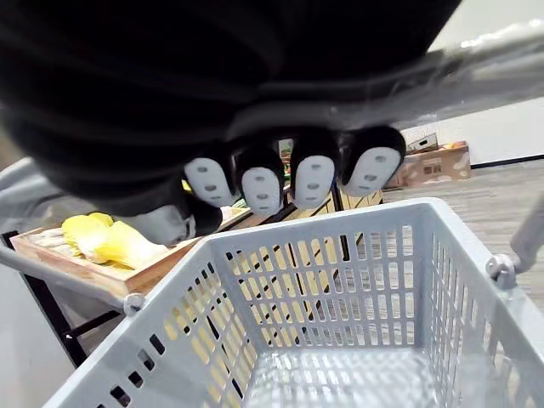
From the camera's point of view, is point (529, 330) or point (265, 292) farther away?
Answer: point (265, 292)
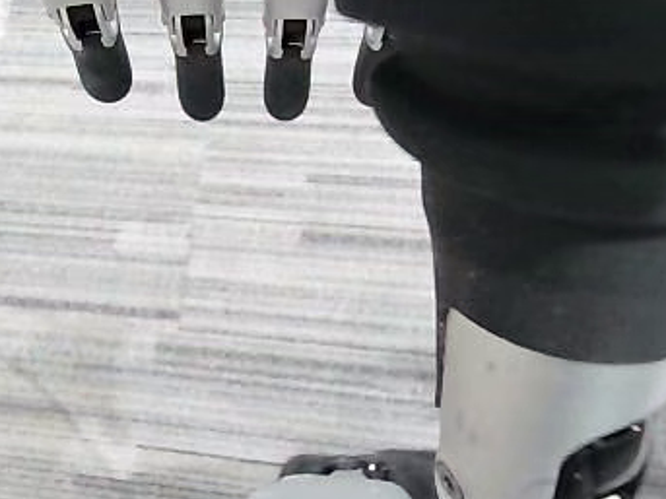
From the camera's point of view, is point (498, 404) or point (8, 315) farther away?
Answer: point (8, 315)
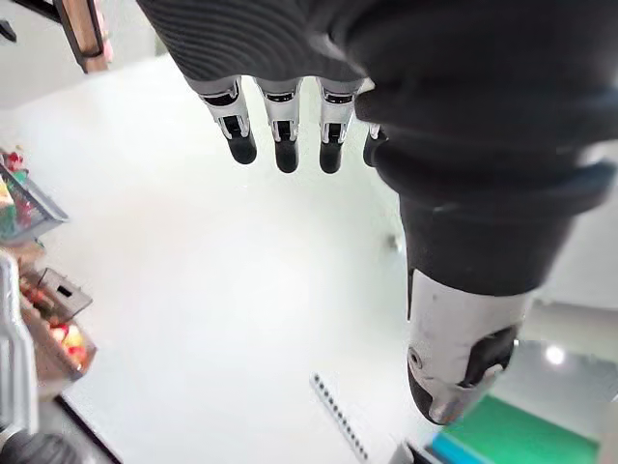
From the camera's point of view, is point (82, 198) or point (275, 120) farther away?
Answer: point (82, 198)
